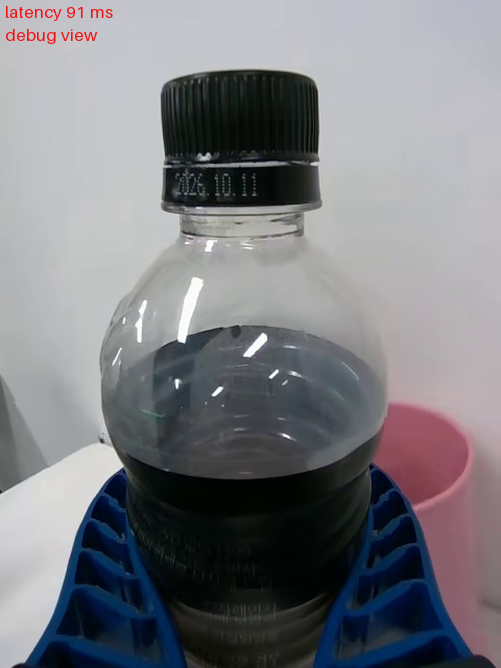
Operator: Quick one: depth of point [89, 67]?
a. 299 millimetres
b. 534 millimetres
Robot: b
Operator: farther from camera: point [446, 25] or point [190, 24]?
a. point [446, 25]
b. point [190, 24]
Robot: b
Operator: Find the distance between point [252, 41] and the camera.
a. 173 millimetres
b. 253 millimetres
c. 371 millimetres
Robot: c
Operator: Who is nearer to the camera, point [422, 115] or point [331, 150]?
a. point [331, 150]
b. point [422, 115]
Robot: b
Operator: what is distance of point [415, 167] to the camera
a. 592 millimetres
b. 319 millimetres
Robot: b
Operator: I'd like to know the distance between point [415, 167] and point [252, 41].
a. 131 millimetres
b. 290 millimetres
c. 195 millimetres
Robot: c
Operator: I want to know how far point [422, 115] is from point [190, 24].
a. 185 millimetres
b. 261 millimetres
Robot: b
